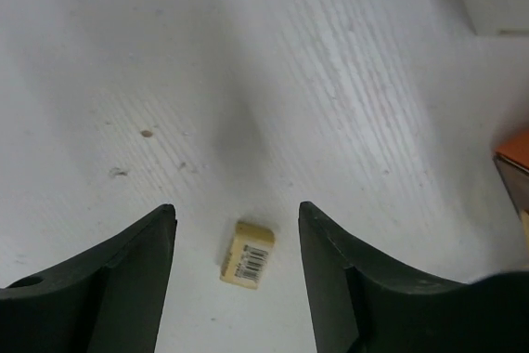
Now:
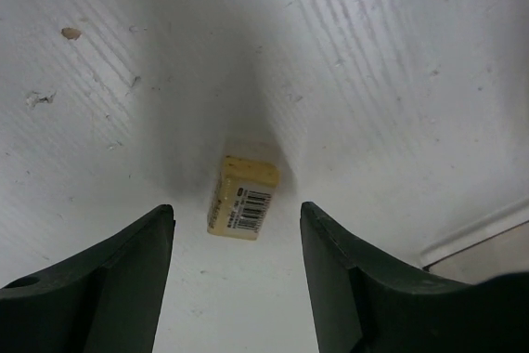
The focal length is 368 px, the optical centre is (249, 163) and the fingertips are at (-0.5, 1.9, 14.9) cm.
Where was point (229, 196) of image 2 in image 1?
[237, 250]
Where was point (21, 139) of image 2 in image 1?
[101, 199]
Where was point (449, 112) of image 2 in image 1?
[401, 201]
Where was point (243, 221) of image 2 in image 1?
[247, 272]
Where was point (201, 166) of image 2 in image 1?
[221, 232]
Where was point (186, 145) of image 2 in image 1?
[210, 212]
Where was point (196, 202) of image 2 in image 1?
[214, 257]
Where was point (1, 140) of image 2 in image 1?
[87, 199]
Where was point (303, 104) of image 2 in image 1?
[294, 188]
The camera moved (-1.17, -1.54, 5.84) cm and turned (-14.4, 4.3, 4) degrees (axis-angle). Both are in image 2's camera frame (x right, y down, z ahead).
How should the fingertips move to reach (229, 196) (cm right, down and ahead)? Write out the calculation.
In image 1: (237, 250)
Lens distortion: small
Corrected for the turn = (237, 250) rotated by (14.4, -4.3, -4) degrees = (213, 158)
Parallax in y = 158 - 196 = -38 px
Pixels from centre = 158 - 163 = -5 px
Depth = (focal length · move down - pixels from centre · move ahead) / parallax = (368 · (-1.54) - (-5) · 5.84) / (-38) = (-566.72 - (-29.2)) / (-38) = -537.52 / (-38) = 14.1 cm
Right of the camera = (x - centre x) · depth / focal length = (229 - 249) · 14.1 / 368 = -0.8 cm
Down from the camera = (y - centre y) · depth / focal length = (196 - 163) · 14.1 / 368 = 1.3 cm
Offset = (right, down, depth) - fingertips = (-0.8, 1.3, 14.1) - (-0.5, 1.9, 14.9) = (-0.3, -0.6, -0.8) cm
Would closing now pinch that exact spot? yes
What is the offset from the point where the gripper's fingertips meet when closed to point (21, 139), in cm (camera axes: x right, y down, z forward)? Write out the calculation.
In image 1: (101, 199)
Lens distortion: small
Corrected for the turn = (101, 199) rotated by (14.4, -4.3, -4) degrees = (67, 117)
Parallax in x = 67 - 21 = 46 px
Pixels from centre = 67 - 249 = -182 px
Depth = (focal length · move right - pixels from centre · move ahead) / parallax = (368 · (-1.17) - (-182) · 5.84) / 46 = (-430.56 - (-1062.88)) / 46 = 632.32 / 46 = 13.7 cm
Right of the camera = (x - centre x) · depth / focal length = (21 - 249) · 13.7 / 368 = -8.5 cm
Down from the camera = (y - centre y) · depth / focal length = (139 - 163) · 13.7 / 368 = -0.9 cm
Offset = (right, down, depth) - fingertips = (-8.5, -0.9, 13.7) - (-0.5, 1.9, 14.9) = (-8.0, -2.8, -1.2) cm
Would closing now pinch that exact spot? no
